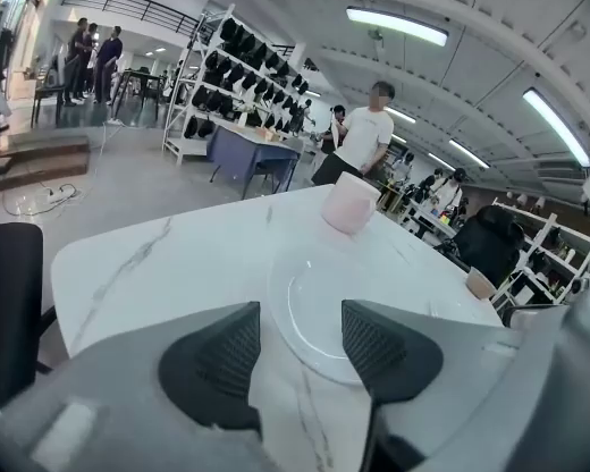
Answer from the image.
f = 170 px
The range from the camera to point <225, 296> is 4.9 inches.
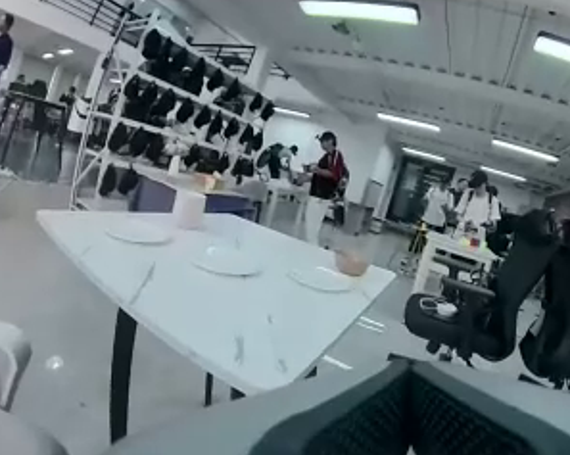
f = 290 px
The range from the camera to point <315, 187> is 142.0 inches.
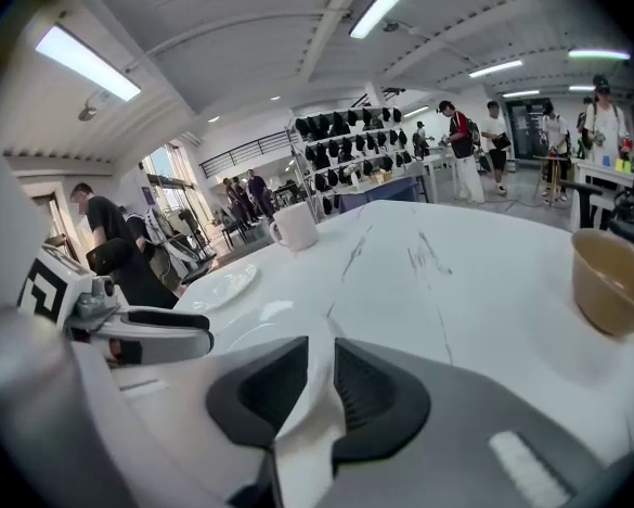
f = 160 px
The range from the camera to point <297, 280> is 10.1 inches.
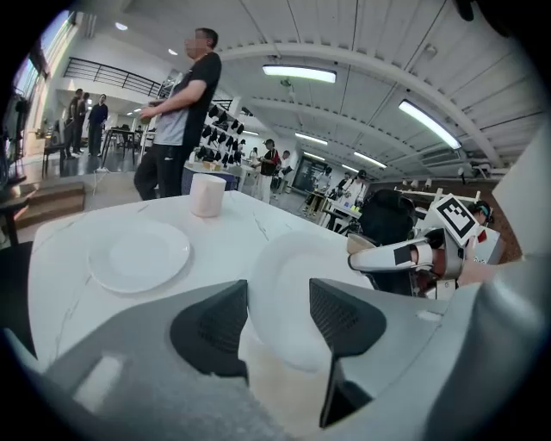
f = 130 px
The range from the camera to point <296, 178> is 209.7 inches.
